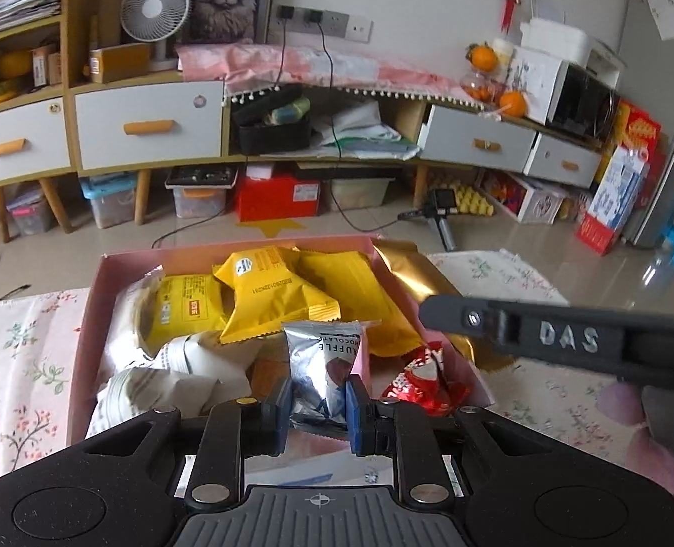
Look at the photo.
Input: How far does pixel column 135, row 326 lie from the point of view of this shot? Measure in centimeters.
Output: 21.5
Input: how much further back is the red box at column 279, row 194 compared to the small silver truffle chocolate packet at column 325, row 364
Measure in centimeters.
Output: 87.4
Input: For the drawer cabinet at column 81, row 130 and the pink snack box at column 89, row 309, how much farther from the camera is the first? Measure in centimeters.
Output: 47.0
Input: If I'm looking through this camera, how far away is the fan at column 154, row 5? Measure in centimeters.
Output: 66.1
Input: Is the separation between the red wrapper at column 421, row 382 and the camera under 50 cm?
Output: Yes
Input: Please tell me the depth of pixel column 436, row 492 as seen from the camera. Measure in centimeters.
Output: 5.8
